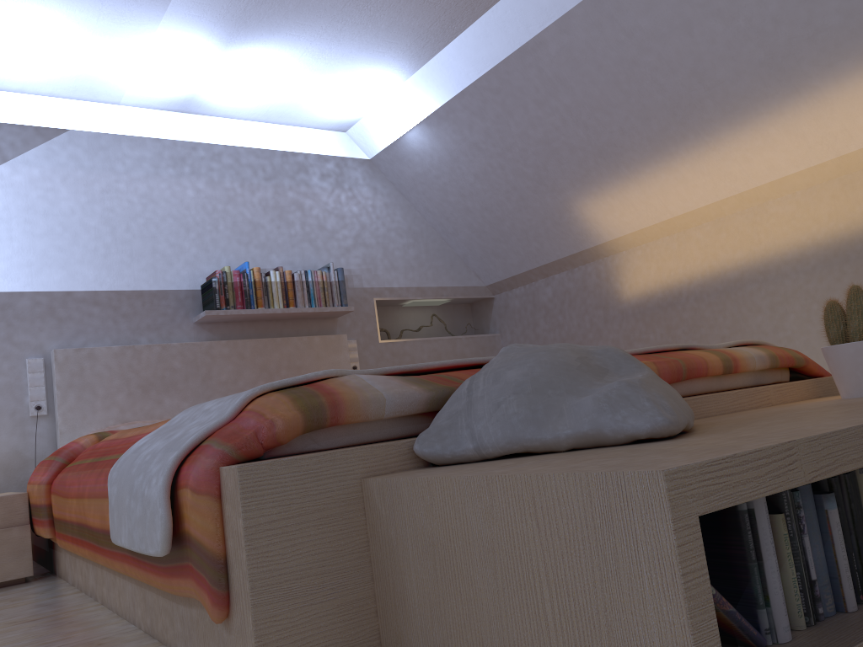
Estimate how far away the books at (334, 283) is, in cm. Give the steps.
Opposite edges: (328, 263), (344, 306)
Actual span ≈ 28.4 cm
Apparent span = √((344 - 328)² + (306 - 263)²) = 46 px
Focal length ≈ 750 px
Depth = focal length × actual span / apparent span = 750 × 28.4 / 46 = 463.0 cm
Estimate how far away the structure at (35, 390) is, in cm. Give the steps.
Opposite edges: (35, 358), (38, 415)
Actual span ≈ 28.7 cm
Apparent span = √((38 - 35)² + (415 - 358)²) = 57 px
Depth = focal length × actual span / apparent span = 750 × 28.7 / 57 = 377.6 cm
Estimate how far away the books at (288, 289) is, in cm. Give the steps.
Opposite edges: (281, 266), (293, 307)
Actual span ≈ 25.3 cm
Apparent span = √((293 - 281)² + (307 - 266)²) = 43 px
Depth = focal length × actual span / apparent span = 750 × 25.3 / 43 = 441.3 cm
